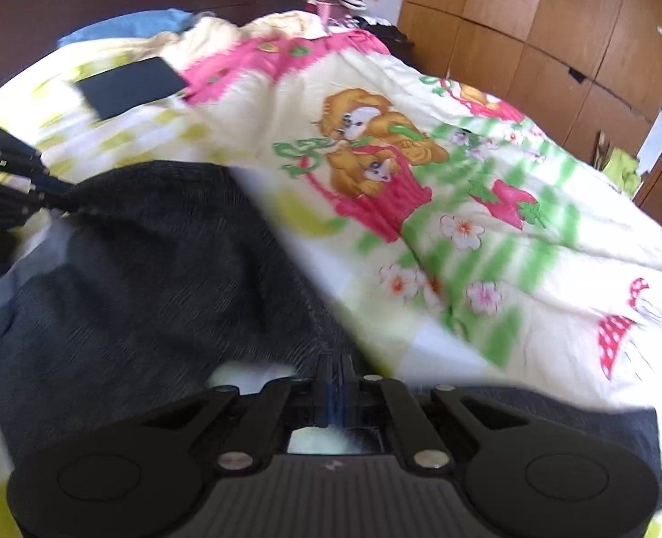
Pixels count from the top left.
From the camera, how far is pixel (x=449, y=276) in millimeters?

Roughly 355mm.

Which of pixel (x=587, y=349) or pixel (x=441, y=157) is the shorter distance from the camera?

Pixel (x=587, y=349).

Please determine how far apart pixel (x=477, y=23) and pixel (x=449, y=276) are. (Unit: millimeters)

Roughly 1913mm.

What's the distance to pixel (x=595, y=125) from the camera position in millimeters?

Roughly 1255mm.

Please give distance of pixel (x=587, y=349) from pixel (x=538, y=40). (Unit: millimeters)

Roughly 1812mm.

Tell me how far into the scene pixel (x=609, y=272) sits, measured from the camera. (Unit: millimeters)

Roughly 386mm.

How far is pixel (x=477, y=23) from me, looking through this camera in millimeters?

Roughly 1404mm.

